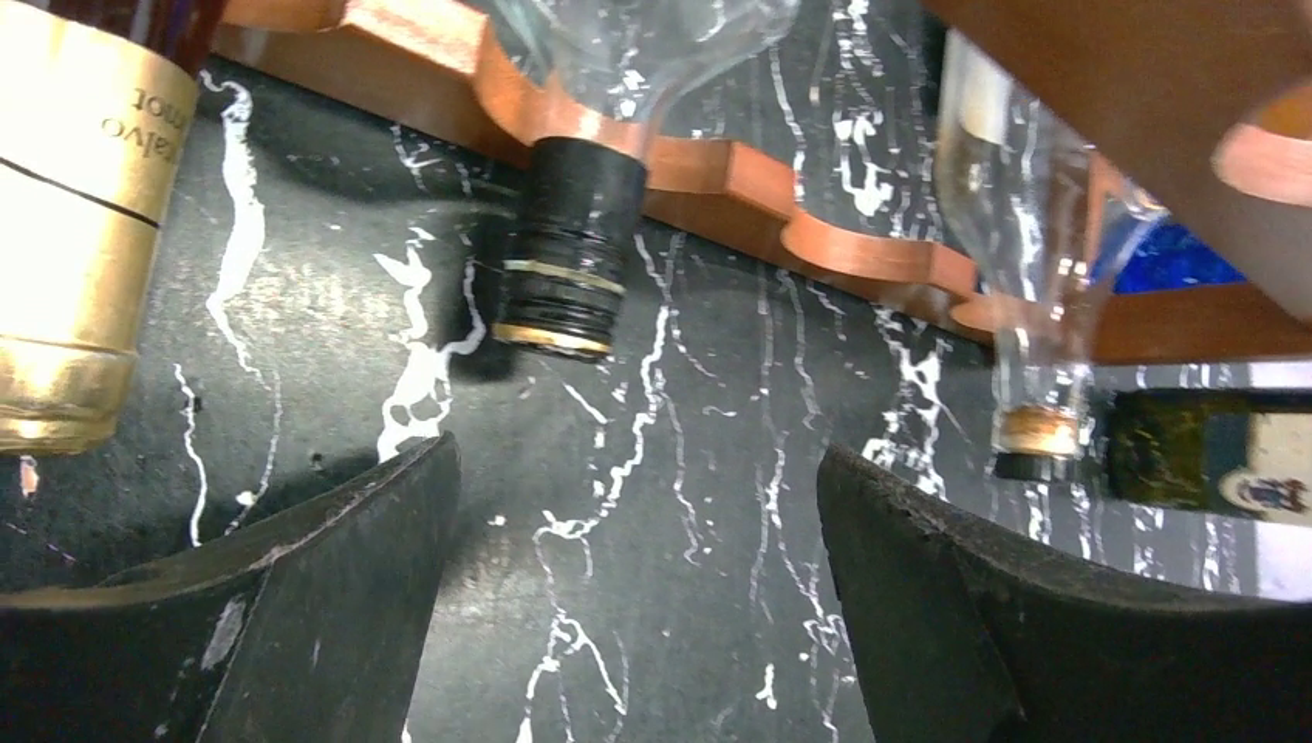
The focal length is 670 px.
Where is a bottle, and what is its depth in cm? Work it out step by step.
Pixel: (1209, 448)
Opposite edges: (1207, 390), (1207, 510)
Span in pixels = 510 - 390 = 120 px
Physical span ~ 6.7 cm
Distance from the camera = focal length * physical span / span in pixels = 670 * 6.7 / 120 = 37.4 cm
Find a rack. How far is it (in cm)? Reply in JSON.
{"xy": [1173, 78], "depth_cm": 10.7}
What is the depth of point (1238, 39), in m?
0.097
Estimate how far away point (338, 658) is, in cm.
9.3
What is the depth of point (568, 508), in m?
0.194
